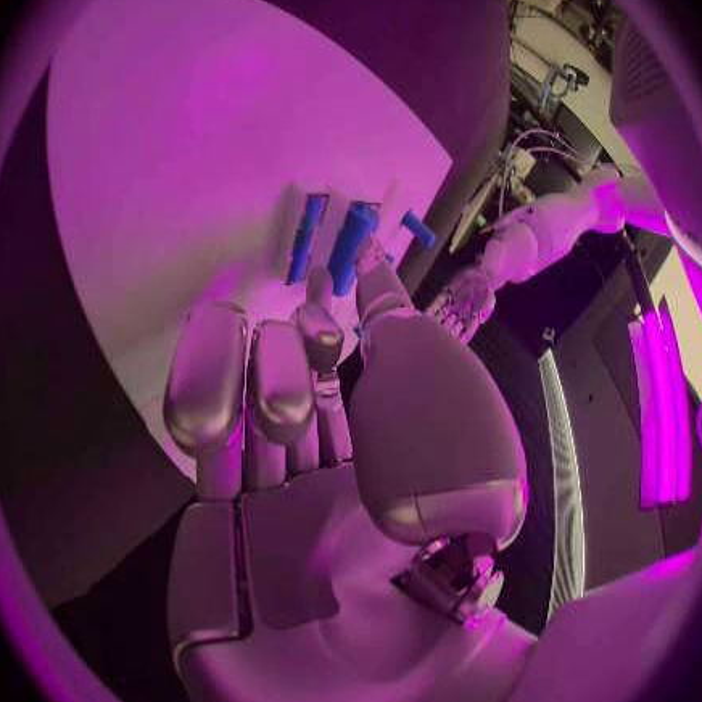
[request] From the camera, how far is pixel 536,332? Give it in m. Format: JSON
[reply] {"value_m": 2.257}
[request] Which is the closer of the two, pixel 340,118 or pixel 221,163? Format: JSON
[reply] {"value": "pixel 221,163"}
[request] Give me the depth of pixel 533,371. Give it in m. Format: JSON
[reply] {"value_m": 2.116}
[request] Please report the distance between the lens and pixel 311,211. Give it in m. Format: JSON
[reply] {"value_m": 0.114}
[request] What depth does the camera see pixel 532,408 at? Give it in m. Format: JSON
[reply] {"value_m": 1.743}
[request] Less than 0.041m from the camera: is that where pixel 290,102 is? Format: JSON
[reply] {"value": false}
